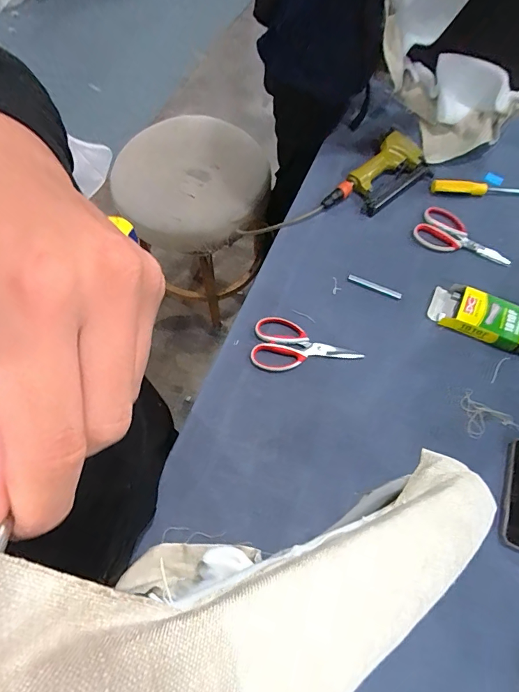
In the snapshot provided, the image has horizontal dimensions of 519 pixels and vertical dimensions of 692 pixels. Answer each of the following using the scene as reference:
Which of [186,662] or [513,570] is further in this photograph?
[513,570]

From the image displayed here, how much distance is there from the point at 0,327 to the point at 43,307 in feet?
0.041

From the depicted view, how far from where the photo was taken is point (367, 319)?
29.13 inches

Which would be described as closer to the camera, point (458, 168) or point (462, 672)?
point (462, 672)

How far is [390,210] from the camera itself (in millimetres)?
831

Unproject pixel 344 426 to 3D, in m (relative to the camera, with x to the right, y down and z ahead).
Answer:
(0.137, 0.130, 0.652)

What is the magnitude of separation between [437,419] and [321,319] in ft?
0.841

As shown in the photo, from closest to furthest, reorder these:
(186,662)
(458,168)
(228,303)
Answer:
(186,662), (458,168), (228,303)

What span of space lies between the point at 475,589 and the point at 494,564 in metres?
0.044

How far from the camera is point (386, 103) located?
1.019m

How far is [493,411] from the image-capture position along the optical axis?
2.180 ft

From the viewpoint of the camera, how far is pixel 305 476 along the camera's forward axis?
62.2 centimetres

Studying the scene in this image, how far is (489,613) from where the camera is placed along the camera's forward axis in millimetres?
543

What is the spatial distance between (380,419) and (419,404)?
7.5 centimetres

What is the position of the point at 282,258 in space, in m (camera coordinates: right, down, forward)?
(0.046, -0.173, 0.797)

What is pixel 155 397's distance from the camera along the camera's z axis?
2.205 feet

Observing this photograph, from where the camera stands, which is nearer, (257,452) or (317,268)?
(257,452)

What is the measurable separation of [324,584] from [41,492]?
13.8 centimetres

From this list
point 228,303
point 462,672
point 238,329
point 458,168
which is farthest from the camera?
point 228,303

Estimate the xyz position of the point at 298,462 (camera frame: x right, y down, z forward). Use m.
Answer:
(0.061, 0.183, 0.634)

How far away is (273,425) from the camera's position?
66.2 cm

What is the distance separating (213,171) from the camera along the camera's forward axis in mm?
1158

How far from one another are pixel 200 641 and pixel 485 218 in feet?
3.016
